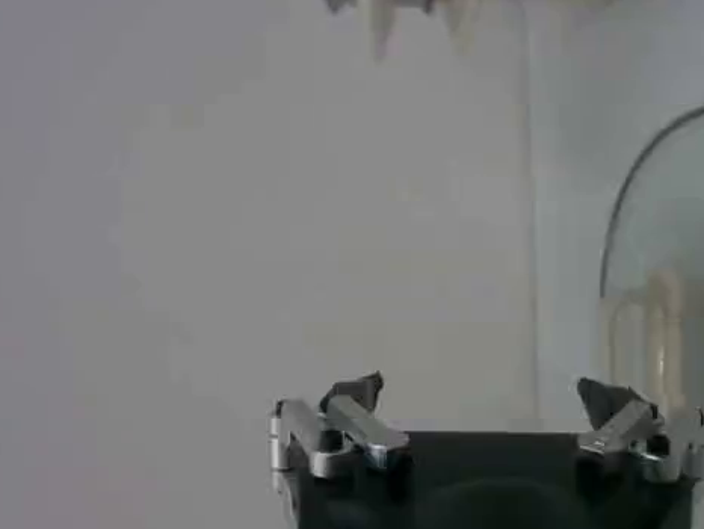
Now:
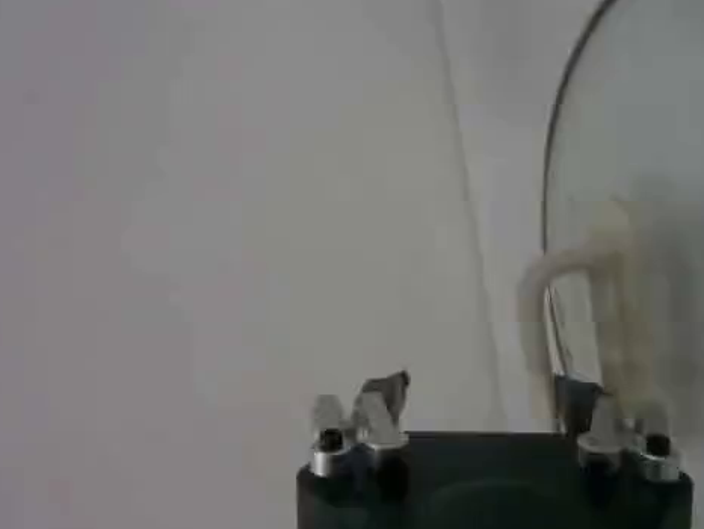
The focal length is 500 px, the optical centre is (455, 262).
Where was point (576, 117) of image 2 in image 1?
[644, 193]
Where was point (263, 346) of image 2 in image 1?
[343, 335]
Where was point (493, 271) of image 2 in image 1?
[545, 296]
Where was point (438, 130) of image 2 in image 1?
[512, 172]
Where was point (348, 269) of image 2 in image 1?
[422, 279]
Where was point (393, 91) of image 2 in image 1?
[479, 135]
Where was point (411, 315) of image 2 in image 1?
[469, 325]
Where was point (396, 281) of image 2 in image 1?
[460, 295]
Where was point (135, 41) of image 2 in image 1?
[280, 75]
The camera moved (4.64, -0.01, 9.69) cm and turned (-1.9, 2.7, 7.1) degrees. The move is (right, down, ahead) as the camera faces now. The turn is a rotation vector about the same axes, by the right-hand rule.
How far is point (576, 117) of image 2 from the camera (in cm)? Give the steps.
Same point in image 1: (644, 193)
Lens distortion: small
Without the rotation = (644, 193) rotated by (1.9, -2.7, -7.1) degrees = (608, 156)
Shift in y = 156 − 117 = 39 px
Pixels from centre = 156 − 262 = -106 px
Depth = (focal length × move down − pixels from centre × move ahead) ÷ shift = (500 × (-0.01) − (-106) × 9.69) ÷ 39 = (-5 − (-1027.14)) ÷ 39 = 1022.14 ÷ 39 = 26.2 cm
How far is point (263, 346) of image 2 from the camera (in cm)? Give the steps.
Same point in image 1: (343, 335)
Lens distortion: small
Without the rotation = (343, 335) rotated by (1.9, -2.7, -7.1) degrees = (328, 334)
Shift in x = 328 − 263 = 65 px
Pixels from centre = 328 − 455 = -127 px
Depth = (focal length × move right − pixels from centre × move ahead) ÷ shift = (500 × 4.64 − (-127) × 9.69) ÷ 65 = (2320 − (-1230.63)) ÷ 65 = 3550.63 ÷ 65 = 54.6 cm
